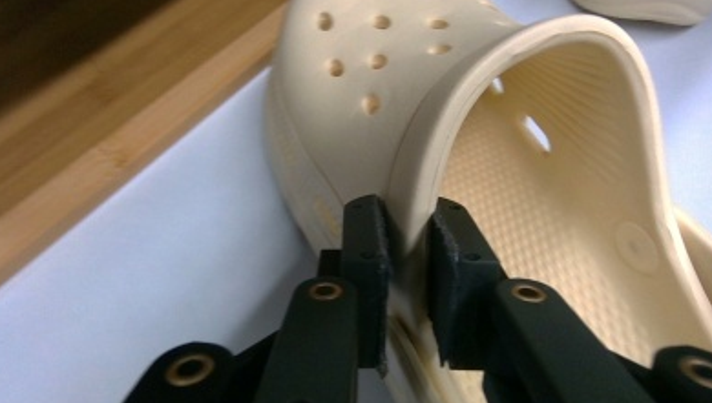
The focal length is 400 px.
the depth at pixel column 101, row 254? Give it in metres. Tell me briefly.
Approximately 0.175 m.
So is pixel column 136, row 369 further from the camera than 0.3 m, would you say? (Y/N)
N.
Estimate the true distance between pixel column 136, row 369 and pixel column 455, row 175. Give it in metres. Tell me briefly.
~0.156 m
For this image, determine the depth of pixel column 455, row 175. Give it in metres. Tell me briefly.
Roughly 0.184 m.
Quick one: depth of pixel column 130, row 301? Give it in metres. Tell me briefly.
Pixel column 130, row 301 sits about 0.167 m away.
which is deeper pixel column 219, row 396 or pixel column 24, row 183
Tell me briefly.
My answer is pixel column 24, row 183.
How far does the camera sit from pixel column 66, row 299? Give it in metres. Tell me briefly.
Around 0.168 m.
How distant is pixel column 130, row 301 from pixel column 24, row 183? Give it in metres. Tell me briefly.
Looks like 0.078 m.
